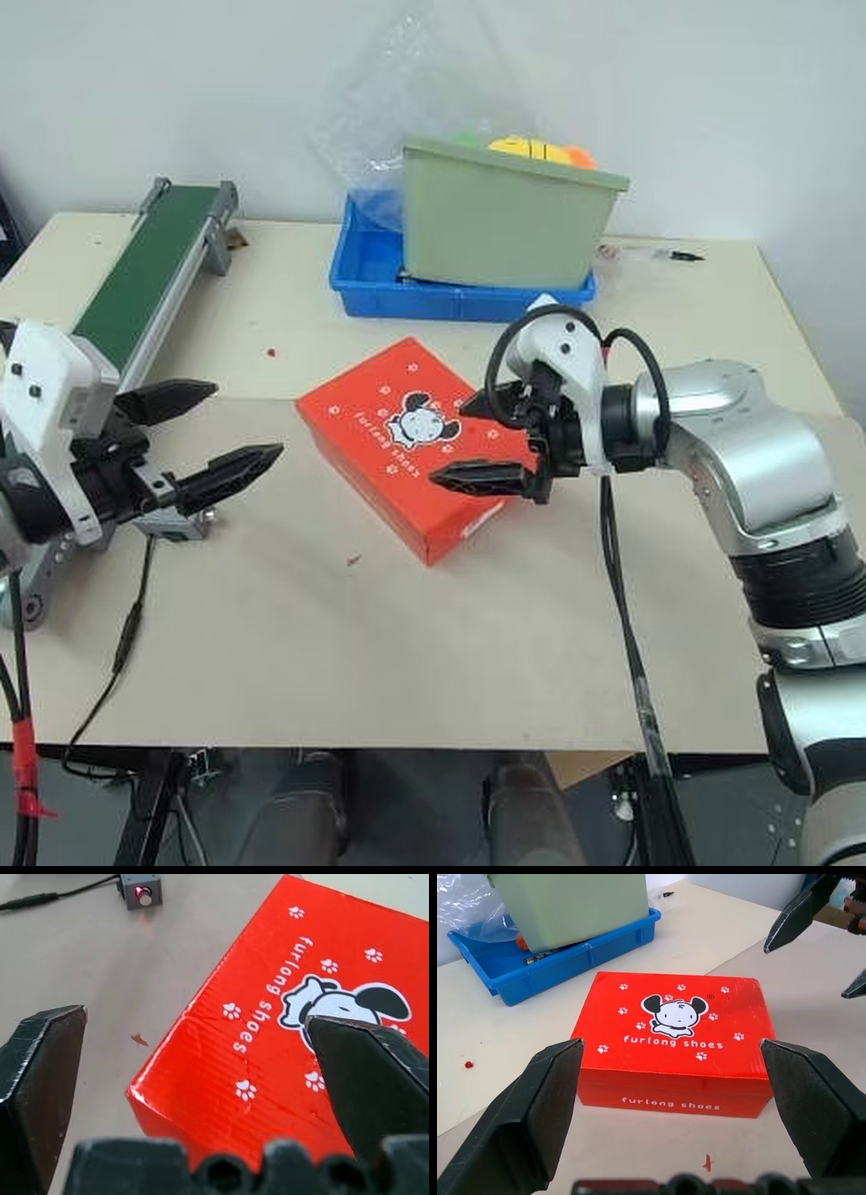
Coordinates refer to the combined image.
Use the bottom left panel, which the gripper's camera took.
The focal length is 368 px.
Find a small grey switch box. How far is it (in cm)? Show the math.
Pixel: (139, 875)
Opposite edges: (120, 880), (159, 874)
Apparent size = √((159 - 120)² + (880 - 874)²) = 39 px
Physical size ≈ 3.9 cm
Depth = focal length × physical size / apparent size = 368 × 3.9 / 39 = 36.8 cm
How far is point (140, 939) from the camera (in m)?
0.36
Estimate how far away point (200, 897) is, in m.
0.39
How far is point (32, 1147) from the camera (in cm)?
6.4
